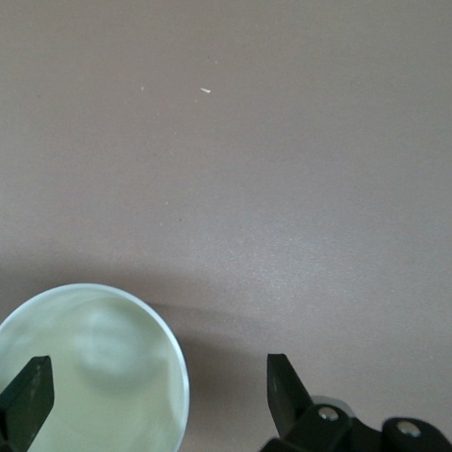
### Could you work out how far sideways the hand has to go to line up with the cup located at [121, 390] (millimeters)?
23 mm to the left, roughly.

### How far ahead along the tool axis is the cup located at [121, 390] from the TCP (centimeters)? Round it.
3 cm from the fingertips.

